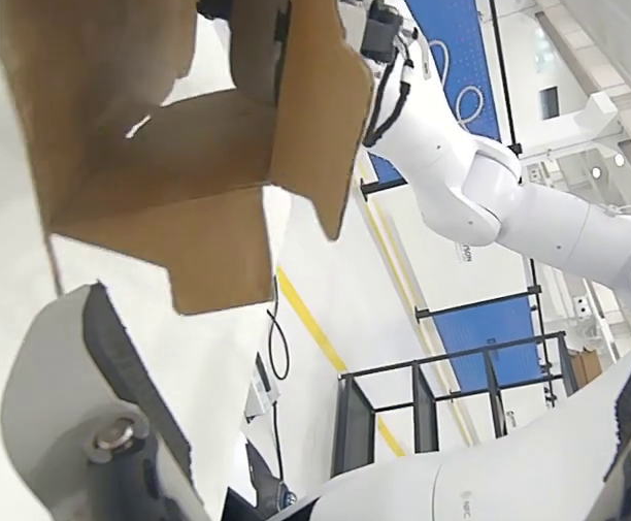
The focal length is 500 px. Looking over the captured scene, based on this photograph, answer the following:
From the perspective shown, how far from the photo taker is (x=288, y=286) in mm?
2149

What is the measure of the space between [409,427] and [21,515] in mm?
3002

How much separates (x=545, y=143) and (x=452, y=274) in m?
2.700

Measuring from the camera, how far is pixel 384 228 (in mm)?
3899

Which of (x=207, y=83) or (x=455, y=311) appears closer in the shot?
(x=207, y=83)

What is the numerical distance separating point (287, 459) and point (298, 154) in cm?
176.8

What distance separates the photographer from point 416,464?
0.564m

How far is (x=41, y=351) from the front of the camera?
0.099m

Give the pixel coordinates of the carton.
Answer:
(181,88)

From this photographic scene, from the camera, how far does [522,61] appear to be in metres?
5.863

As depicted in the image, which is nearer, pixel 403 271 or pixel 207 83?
pixel 207 83

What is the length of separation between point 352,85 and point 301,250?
2.282 metres

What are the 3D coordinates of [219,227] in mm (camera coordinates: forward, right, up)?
(163, -30, 10)

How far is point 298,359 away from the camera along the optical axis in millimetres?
2045

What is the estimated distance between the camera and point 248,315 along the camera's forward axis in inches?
23.16

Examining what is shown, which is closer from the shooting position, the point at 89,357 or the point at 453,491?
the point at 89,357

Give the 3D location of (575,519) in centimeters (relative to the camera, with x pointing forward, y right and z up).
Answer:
(38.6, 22.7, -22.9)

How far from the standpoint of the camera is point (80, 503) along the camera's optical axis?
0.085 meters
